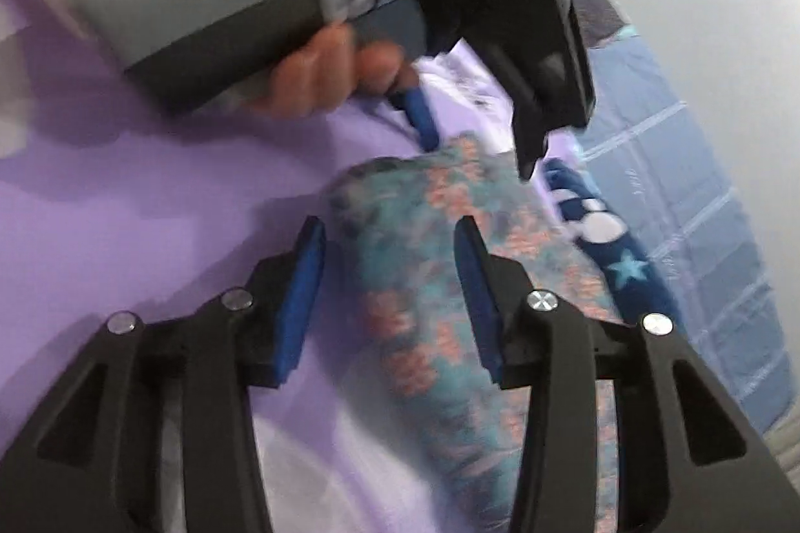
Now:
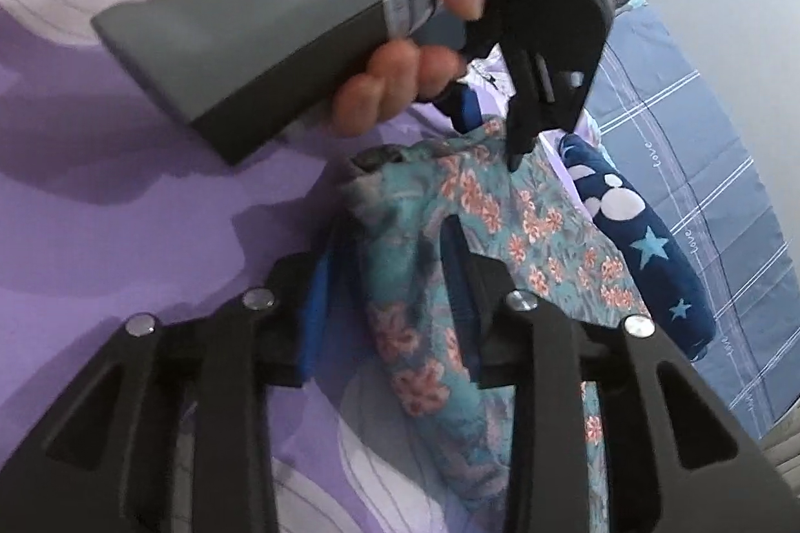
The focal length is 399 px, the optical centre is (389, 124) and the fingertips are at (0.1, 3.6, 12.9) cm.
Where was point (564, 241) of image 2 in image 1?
[549, 255]
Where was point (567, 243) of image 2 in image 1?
[552, 258]
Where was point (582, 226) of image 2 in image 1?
[564, 244]
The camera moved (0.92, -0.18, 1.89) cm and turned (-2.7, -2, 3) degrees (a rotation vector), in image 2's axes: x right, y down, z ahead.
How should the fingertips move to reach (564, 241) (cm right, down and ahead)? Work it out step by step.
In image 1: (549, 255)
Lens distortion: too large to triangulate
Estimated depth ≈ 22.9 cm
Right of the camera ≈ 11.2 cm
Down from the camera ≈ 7.4 cm
Offset = (right, down, depth) - fingertips = (11.2, 7.4, 22.9) - (0.1, 3.6, 12.9) = (11.1, 3.8, 10.0) cm
Would the fingertips close on that exact spot? no
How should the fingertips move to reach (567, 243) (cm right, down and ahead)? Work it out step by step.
In image 1: (552, 258)
Lens distortion: too large to triangulate
Estimated depth ≈ 23.0 cm
Right of the camera ≈ 11.5 cm
Down from the camera ≈ 7.7 cm
Offset = (right, down, depth) - fingertips = (11.5, 7.7, 23.0) - (0.1, 3.6, 12.9) = (11.4, 4.1, 10.1) cm
Would the fingertips close on that exact spot? no
